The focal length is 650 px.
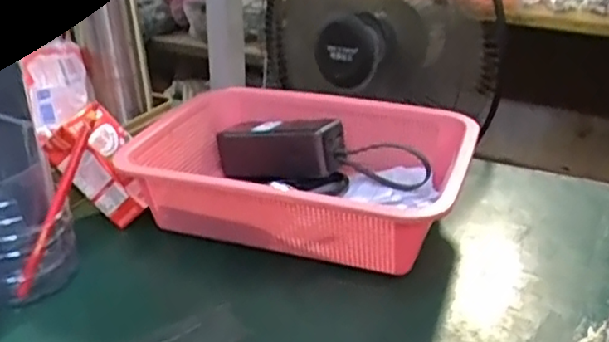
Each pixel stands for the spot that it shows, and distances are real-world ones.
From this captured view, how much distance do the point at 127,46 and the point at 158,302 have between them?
31.4 centimetres

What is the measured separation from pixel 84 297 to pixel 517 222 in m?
0.393

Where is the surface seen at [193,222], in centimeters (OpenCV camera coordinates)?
(-9.8, 4.5, 57.8)

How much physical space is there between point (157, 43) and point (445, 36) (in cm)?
141.1

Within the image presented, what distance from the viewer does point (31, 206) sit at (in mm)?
519

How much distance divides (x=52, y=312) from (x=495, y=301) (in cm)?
34.4

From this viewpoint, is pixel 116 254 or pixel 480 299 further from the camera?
pixel 116 254

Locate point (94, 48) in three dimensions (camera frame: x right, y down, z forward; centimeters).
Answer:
(-22.5, -13.1, 69.8)

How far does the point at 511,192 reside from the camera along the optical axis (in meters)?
0.673

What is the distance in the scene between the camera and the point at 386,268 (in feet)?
1.753

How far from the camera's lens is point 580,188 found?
0.669 m

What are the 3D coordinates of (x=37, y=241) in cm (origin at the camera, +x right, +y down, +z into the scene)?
(-21.3, 5.6, 52.1)

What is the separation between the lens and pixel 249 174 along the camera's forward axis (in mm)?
658

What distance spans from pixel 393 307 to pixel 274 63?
63.0cm

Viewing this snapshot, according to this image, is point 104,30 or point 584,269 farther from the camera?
point 104,30

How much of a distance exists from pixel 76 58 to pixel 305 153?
26.6 cm

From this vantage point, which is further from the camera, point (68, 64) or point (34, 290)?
point (68, 64)

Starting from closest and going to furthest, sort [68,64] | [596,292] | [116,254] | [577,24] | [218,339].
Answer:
[218,339] < [596,292] < [116,254] < [68,64] < [577,24]

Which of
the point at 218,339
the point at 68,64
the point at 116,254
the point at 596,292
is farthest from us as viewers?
the point at 68,64

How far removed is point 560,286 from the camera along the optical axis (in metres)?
0.529

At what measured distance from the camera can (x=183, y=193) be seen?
55.5 cm

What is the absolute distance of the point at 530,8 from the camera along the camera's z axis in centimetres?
126.9

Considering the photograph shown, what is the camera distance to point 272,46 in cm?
105.8
